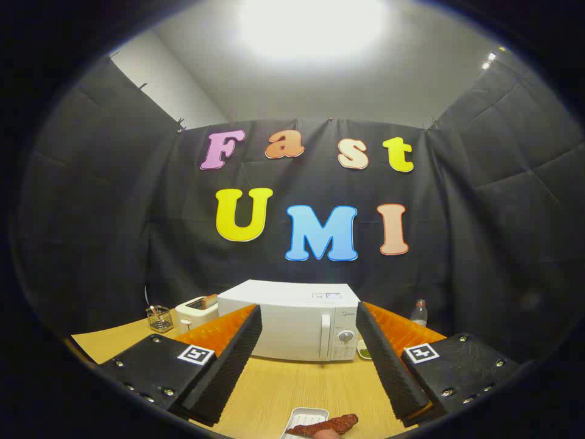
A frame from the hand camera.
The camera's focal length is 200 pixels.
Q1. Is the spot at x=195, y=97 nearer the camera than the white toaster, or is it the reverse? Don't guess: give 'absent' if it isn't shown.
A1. white toaster

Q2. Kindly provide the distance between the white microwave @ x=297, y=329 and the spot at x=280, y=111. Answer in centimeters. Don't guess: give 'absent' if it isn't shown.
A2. 291.7

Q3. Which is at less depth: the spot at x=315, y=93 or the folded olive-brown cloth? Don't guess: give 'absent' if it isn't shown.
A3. absent

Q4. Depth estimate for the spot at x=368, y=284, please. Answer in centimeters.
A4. 86.5

